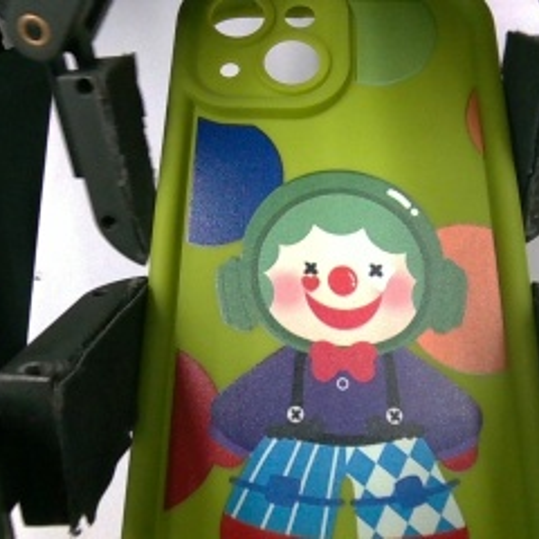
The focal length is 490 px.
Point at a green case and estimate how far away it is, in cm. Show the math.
Position in the image: (342, 421)
Endpoints: (151, 269), (526, 269)
Size in pixels = 526 - 151 = 375 px
True size ≈ 6.6 cm
Distance = focal length × true size / size in pixels = 490 × 6.6 / 375 = 8.6 cm
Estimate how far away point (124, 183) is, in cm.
9.6
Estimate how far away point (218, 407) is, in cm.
7.9
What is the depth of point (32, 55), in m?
0.09
